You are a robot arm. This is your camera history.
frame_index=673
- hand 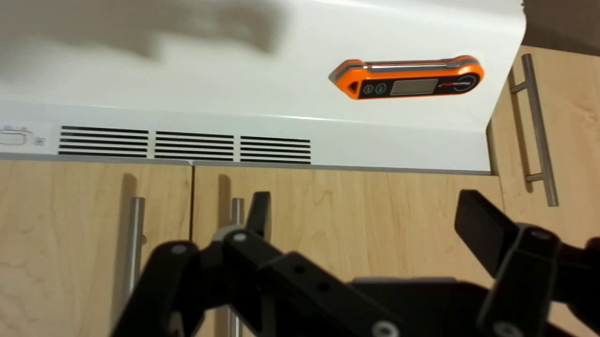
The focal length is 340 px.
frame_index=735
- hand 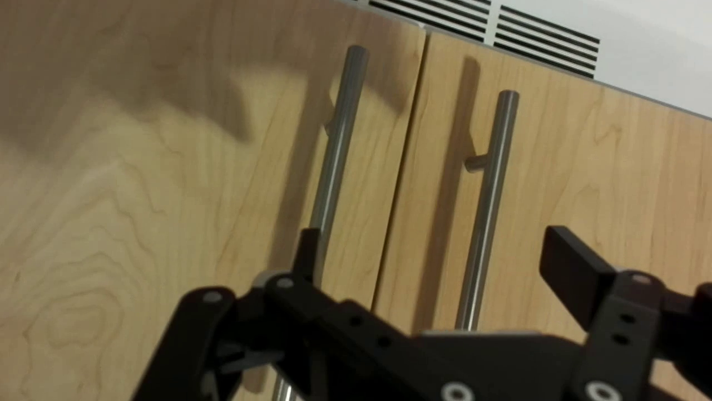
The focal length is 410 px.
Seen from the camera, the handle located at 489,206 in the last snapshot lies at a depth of 22.6 cm.
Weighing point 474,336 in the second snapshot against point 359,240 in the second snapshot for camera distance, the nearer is point 474,336 in the second snapshot.
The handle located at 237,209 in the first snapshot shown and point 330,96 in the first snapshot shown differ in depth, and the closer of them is the handle located at 237,209 in the first snapshot shown.
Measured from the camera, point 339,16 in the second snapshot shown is 24.3 cm away.
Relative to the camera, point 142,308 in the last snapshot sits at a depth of 21.2 cm.
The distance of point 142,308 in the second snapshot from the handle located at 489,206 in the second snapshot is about 19.3 cm.
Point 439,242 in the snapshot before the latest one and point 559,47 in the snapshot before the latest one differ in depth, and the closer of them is point 439,242 in the snapshot before the latest one.
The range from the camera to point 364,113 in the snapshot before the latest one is 41.6 cm.
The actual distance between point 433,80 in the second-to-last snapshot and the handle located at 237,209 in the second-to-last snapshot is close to 23.8 cm.
